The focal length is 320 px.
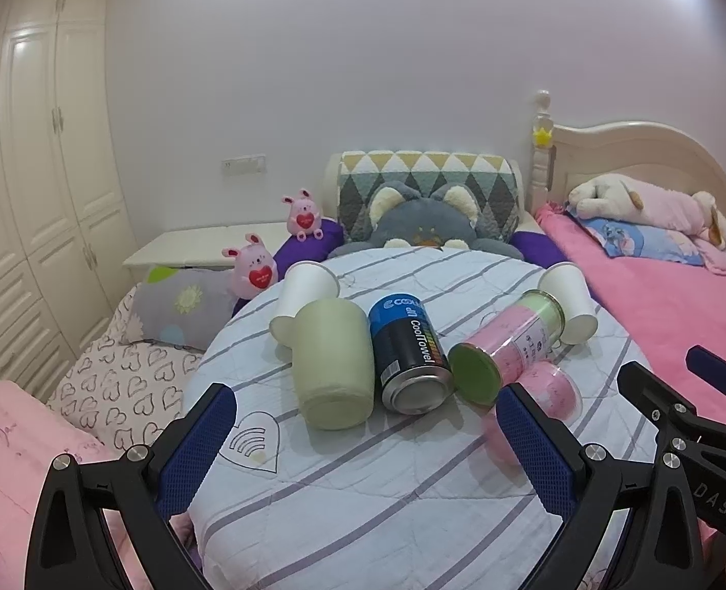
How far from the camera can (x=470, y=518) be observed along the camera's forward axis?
17.5cm

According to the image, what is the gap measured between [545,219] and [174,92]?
5.749 feet

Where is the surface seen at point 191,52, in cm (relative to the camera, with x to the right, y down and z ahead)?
(-78.7, -110.9, 96.4)

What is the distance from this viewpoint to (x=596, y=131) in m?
0.89

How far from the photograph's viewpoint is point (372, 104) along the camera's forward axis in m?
1.06

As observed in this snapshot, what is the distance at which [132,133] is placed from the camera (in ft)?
3.98

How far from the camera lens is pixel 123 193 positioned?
142.3cm

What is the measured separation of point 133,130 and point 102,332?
1.15 meters

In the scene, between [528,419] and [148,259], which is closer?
[528,419]

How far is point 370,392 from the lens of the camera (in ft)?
0.78

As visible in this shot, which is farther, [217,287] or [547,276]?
[217,287]

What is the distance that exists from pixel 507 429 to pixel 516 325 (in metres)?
0.19

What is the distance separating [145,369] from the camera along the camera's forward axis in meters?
0.87

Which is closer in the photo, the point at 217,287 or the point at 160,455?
the point at 160,455

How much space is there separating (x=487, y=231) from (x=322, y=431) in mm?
953

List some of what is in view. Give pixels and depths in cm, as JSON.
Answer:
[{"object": "pink-and-green jar", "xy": [504, 349], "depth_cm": 24.3}, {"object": "pale green cup", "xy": [331, 365], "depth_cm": 24.2}, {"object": "white paper cup", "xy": [305, 291], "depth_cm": 33.8}, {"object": "striped tablecloth", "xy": [381, 500], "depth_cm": 19.5}, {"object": "blue Cool Towel can", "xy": [411, 353], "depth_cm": 24.9}]

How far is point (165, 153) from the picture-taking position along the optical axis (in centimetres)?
127.3

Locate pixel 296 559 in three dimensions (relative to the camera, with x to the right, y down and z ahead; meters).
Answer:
(-0.045, 0.180, 0.155)
